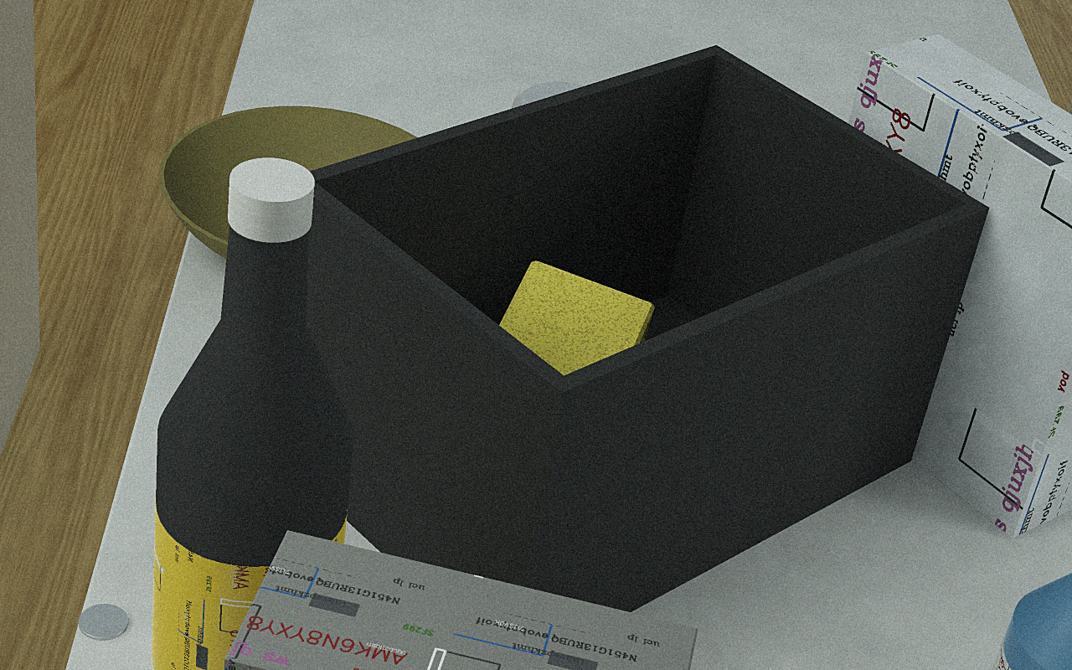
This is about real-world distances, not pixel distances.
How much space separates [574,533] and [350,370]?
143mm

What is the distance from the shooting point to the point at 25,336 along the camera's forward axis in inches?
97.79

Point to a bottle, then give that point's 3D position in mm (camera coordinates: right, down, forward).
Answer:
(246, 430), at (-107, 36, 729)

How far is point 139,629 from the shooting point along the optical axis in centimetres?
92.9

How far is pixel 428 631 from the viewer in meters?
0.639

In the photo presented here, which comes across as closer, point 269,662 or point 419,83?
point 269,662

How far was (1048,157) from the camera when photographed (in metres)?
0.989

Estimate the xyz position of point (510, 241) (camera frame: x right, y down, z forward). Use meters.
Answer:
(-0.014, -0.051, 1.081)

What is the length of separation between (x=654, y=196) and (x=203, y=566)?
18.56 inches

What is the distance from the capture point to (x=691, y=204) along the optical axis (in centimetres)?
117.4

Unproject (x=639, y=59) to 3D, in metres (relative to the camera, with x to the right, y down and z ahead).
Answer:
(0.078, -0.207, 1.478)

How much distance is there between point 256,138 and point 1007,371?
0.500m

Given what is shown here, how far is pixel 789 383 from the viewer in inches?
38.21

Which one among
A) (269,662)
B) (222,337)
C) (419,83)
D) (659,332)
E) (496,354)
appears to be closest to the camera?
(269,662)

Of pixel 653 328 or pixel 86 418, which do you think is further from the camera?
pixel 86 418

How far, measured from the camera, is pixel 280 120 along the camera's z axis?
1.260 meters

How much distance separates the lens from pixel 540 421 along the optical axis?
857 mm

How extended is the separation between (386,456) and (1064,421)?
35.7 centimetres
